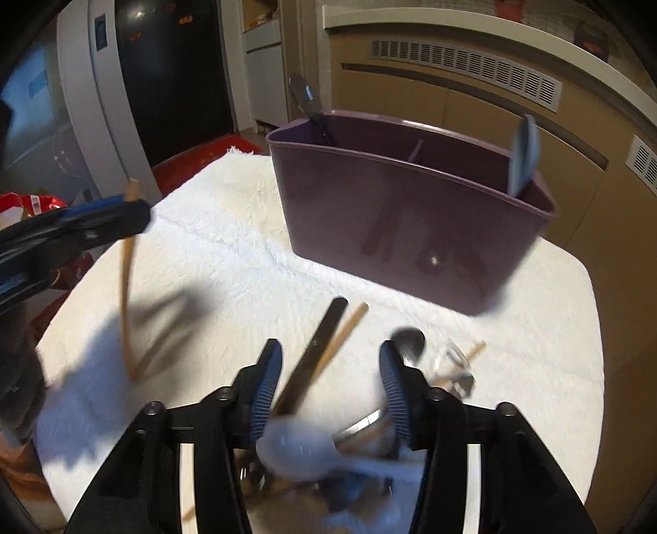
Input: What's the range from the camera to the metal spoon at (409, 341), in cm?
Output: 16.5cm
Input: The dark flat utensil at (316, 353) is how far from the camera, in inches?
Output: 6.3in
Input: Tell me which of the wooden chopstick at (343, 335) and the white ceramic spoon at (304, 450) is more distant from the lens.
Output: the wooden chopstick
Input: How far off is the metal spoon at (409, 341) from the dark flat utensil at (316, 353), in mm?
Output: 64mm
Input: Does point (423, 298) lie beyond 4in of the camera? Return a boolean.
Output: true
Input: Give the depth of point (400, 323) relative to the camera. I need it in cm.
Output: 17.6cm
